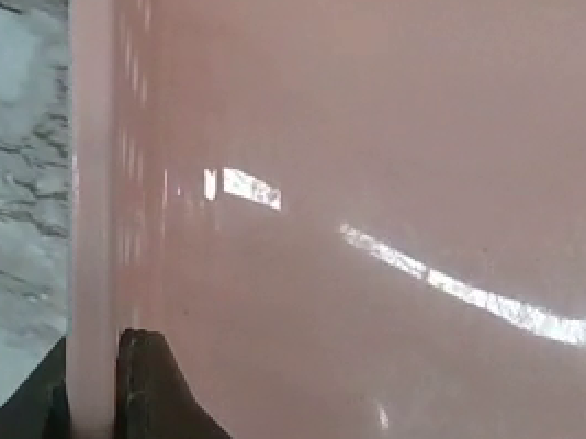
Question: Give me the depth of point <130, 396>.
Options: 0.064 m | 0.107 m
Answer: 0.107 m

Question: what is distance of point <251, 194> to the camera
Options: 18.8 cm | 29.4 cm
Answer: 18.8 cm

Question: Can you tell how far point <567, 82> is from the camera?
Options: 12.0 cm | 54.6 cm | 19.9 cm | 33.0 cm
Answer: 19.9 cm

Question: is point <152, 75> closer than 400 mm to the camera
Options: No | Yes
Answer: Yes

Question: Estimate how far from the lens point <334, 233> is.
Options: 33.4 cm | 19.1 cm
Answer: 19.1 cm

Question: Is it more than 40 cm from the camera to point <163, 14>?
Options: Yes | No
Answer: No

